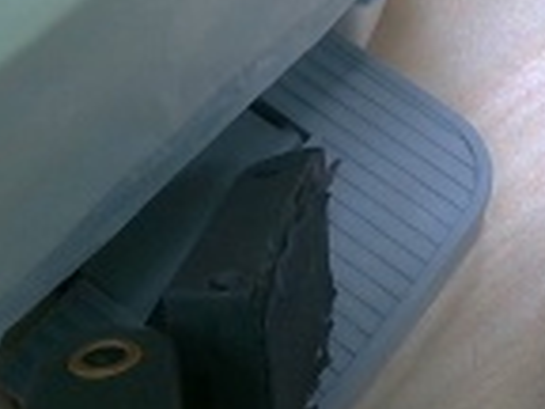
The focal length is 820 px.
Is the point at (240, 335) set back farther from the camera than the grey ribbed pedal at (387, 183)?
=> no
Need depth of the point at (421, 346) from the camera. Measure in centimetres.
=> about 12 cm
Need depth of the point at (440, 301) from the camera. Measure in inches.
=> about 5 in
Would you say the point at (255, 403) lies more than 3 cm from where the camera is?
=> yes
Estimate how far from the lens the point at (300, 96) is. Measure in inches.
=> about 5 in
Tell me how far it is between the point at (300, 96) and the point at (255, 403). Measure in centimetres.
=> about 6 cm
